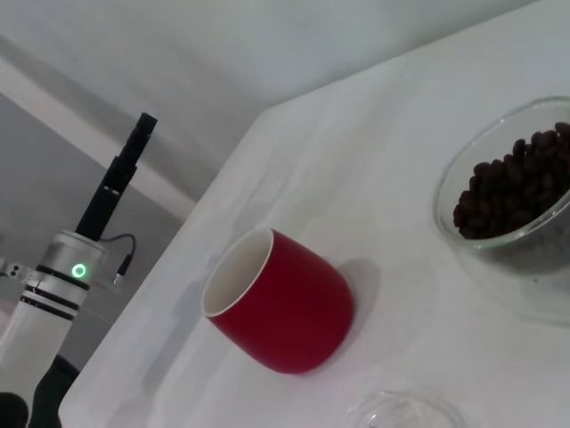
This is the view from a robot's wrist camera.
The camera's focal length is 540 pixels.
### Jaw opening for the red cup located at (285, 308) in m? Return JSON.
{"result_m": 0.104}

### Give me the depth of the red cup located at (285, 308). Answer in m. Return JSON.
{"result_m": 0.343}

